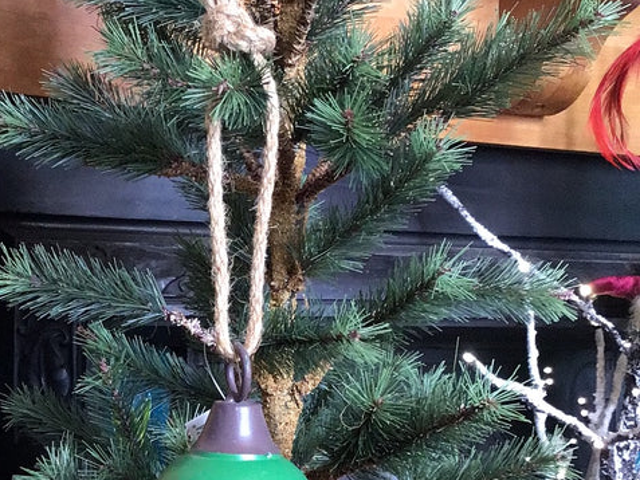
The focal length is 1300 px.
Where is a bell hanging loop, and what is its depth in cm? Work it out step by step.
Pixel: (242, 374)
Edges: (238, 401), (240, 343)
Size in pixels = sqrt((240 - 238)^2 + (401 - 343)^2) = 58 px
Real size ≈ 2.5 cm
Depth = focal length * real size / size in pixels = 1300 * 2.5 / 58 = 56.0 cm
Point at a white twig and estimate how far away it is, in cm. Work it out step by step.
Pixel: (536, 401)
Edges: (464, 355), (604, 445)
Size in pixels = sqrt((604 - 464)^2 + (445 - 355)^2) = 166 px
Real size ≈ 10.9 cm
Depth = focal length * real size / size in pixels = 1300 * 10.9 / 166 = 85.4 cm
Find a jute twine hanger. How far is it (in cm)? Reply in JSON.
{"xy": [259, 46], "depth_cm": 56.2}
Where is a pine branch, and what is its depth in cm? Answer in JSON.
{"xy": [69, 132], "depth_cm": 64.3}
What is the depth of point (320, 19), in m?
0.626
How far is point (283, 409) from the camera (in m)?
0.663
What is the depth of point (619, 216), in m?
1.069
